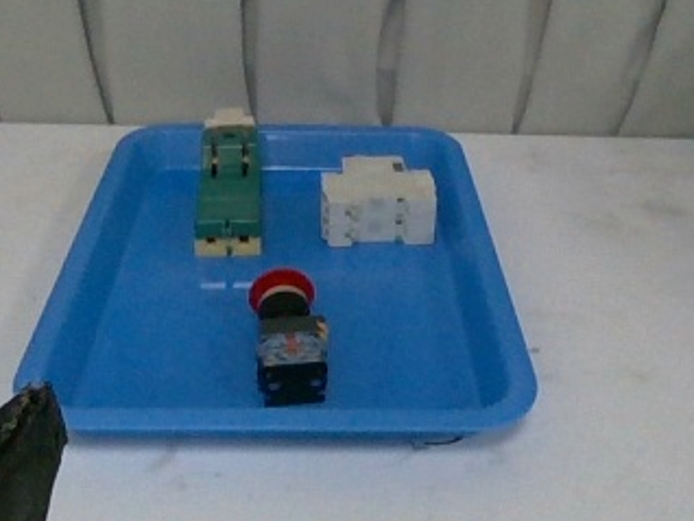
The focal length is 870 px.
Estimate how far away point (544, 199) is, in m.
0.67
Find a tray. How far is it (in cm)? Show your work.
Location: (149, 308)
Edge pixels: (59, 276), (504, 284)
Size in pixels = sqrt((504 - 59)**2 + (284 - 276)**2) = 445 px
True size ~ 26.7 cm
Depth = focal length * true size / size in pixels = 870 * 26.7 / 445 = 52.2 cm
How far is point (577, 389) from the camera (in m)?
0.49
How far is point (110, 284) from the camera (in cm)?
55.9
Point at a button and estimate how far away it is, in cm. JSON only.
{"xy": [291, 341], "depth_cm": 46.6}
